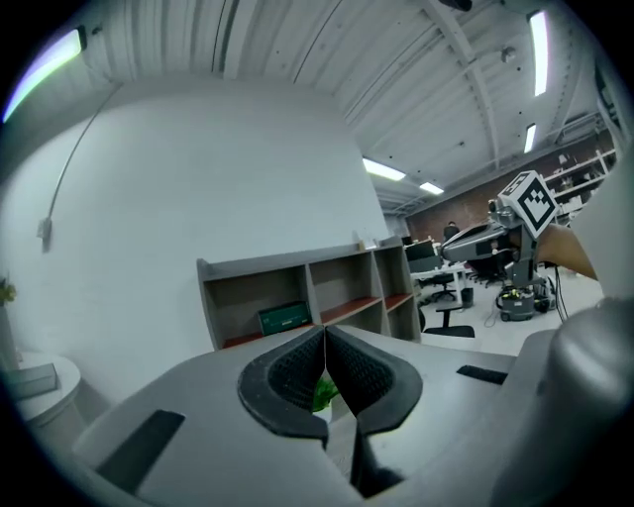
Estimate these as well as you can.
what depth is the grey shelf at [307, 271] at
Report lengths in mm. No need to be exact. Tell me briefly.
Answer:
It's roughly 488 mm from the lens.
does the point at [296, 181] sit further than 1500 mm away from the lens
Answer:
no
Going by depth from the camera, is the point at [411, 209] the nearer one relative to the point at [256, 293]?
Answer:
no
Find the depth of the point at [303, 171]. Report lengths in mm. No need to be exact. Tell me briefly.
Answer:
733 mm from the camera.
Measure the point at [196, 350] to the grey shelf at [307, 271], straight line. Report lengths in mm. No need to be exact. Tell me briefly.
Answer:
About 499 mm.
How far is the point at [256, 293] from the point at [230, 138] (mm)? No need to be exact. Tell me briefly.
Answer:
It comes to 773 mm.
Let me know the depth of the point at [240, 243]. Report lengths in mm. No need to be exact. Tell me briefly.
Answer:
Roughly 535 mm.
